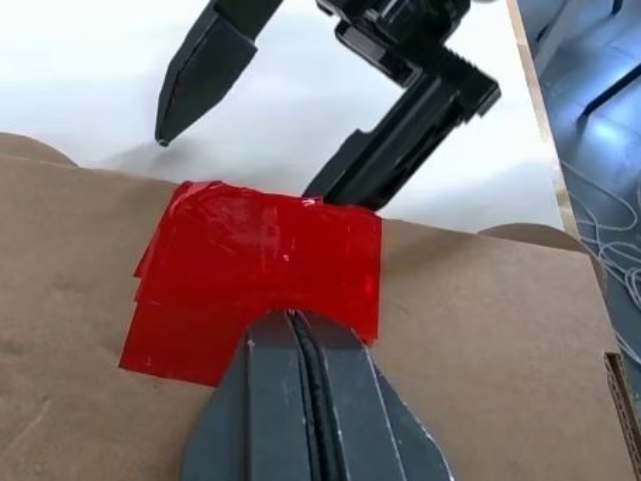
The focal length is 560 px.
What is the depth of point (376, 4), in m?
0.154
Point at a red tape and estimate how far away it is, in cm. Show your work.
Location: (234, 254)
Endpoints: (137, 270), (377, 312)
Span in the image = √((377 − 137)² + (312 − 270)²) = 244 px
True span ≈ 4.9 cm
Distance = focal length × true span / span in the image = 560 × 4.9 / 244 = 11.2 cm
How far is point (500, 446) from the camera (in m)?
0.099
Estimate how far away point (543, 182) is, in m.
0.249
